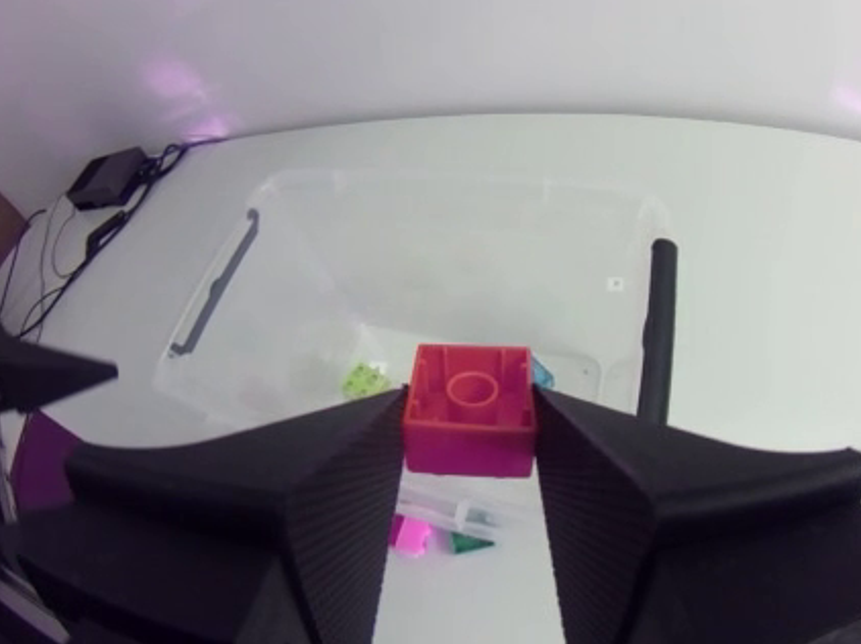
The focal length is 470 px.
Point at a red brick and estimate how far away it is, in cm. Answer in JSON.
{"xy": [468, 408], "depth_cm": 10.2}
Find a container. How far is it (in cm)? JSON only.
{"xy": [451, 221], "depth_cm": 30.0}
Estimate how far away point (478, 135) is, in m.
0.578
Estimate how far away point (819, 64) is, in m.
0.414
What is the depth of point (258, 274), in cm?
31.5
